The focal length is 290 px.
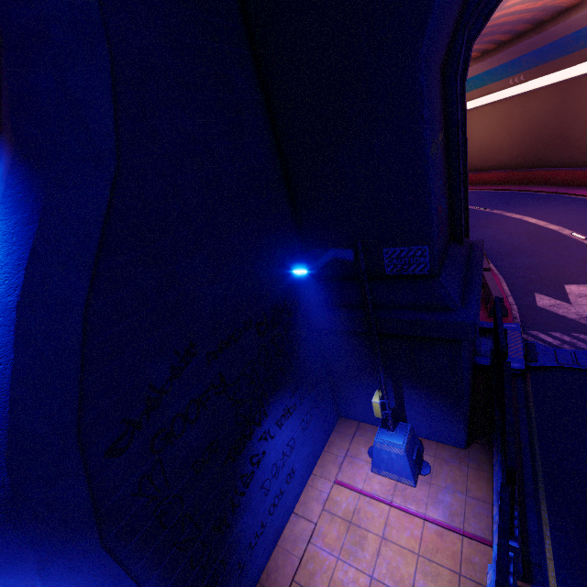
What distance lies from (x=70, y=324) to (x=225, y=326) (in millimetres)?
2445

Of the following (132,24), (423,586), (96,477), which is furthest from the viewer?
(423,586)

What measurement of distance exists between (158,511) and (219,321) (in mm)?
2843

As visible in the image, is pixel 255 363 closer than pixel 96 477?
No

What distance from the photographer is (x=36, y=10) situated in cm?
284

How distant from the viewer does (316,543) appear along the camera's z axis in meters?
6.30

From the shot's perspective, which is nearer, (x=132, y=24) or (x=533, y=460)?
(x=132, y=24)

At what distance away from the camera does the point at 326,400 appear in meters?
8.36

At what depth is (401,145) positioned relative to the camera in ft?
17.2

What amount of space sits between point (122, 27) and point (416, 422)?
946 centimetres

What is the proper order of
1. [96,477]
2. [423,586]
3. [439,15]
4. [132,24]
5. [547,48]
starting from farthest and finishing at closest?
[547,48], [423,586], [439,15], [132,24], [96,477]

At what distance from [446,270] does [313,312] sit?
124 inches

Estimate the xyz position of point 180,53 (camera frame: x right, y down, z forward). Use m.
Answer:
(-1.71, -3.61, 4.42)

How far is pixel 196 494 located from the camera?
4719 millimetres

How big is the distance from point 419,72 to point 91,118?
4.72 m

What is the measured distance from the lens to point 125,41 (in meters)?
3.76

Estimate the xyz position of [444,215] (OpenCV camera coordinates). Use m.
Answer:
(3.49, -1.81, 6.78)

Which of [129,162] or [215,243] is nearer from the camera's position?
[129,162]

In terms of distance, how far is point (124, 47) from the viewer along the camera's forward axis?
3.76 meters

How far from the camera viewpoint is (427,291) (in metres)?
6.07

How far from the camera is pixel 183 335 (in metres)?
4.50

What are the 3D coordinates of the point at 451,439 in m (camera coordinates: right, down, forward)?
(3.94, 3.64, 7.31)

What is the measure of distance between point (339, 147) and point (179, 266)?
3.86 m
